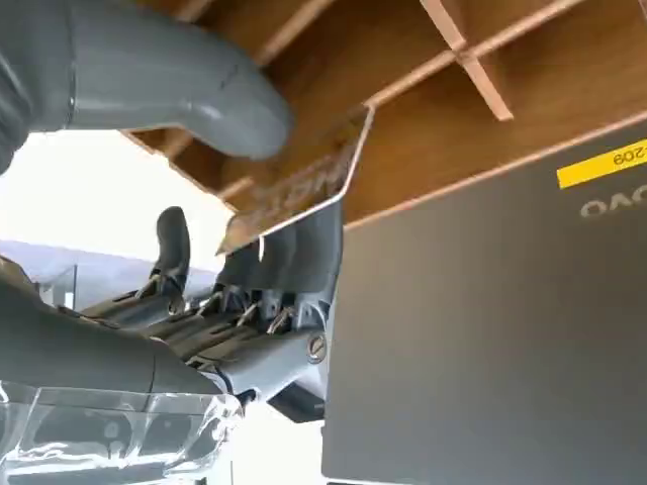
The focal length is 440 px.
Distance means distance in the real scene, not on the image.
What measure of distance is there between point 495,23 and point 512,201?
0.475ft

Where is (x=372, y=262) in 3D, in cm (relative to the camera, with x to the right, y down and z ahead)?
(3.2, 1.3, 29.4)

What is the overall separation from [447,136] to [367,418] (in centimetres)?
16.4

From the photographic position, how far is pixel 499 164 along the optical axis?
0.443 feet

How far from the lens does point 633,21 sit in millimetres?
121

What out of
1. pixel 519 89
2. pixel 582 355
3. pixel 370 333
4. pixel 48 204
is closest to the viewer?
pixel 519 89

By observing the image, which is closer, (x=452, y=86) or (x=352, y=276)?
(x=452, y=86)

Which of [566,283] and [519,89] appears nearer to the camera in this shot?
[519,89]

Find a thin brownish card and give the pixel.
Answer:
[296,187]

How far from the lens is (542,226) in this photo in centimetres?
22.6

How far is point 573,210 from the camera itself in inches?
8.62

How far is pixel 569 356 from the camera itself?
0.632 ft

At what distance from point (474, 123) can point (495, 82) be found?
17mm

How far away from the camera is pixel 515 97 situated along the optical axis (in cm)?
13.7

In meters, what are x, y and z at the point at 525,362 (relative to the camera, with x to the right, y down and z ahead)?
(0.091, 0.054, 0.203)

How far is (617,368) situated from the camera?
0.591 feet

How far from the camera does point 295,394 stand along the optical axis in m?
1.438
